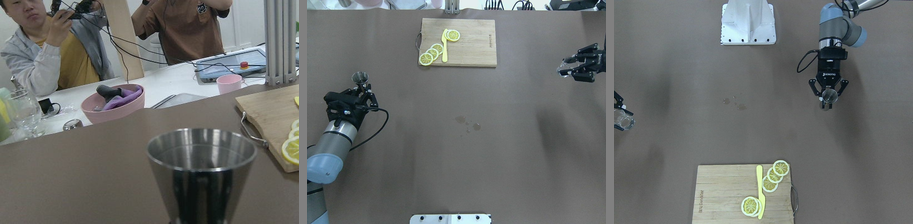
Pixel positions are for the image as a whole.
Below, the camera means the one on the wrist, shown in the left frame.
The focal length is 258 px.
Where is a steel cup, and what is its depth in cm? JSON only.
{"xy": [202, 178], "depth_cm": 13.7}
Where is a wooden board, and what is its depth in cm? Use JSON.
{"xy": [266, 115], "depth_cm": 49.1}
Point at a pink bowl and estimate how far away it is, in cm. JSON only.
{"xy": [113, 107], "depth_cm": 73.4}
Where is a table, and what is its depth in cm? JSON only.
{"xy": [73, 172], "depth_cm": 46.9}
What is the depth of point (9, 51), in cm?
126.4
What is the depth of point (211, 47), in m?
1.543
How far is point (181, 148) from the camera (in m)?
0.197
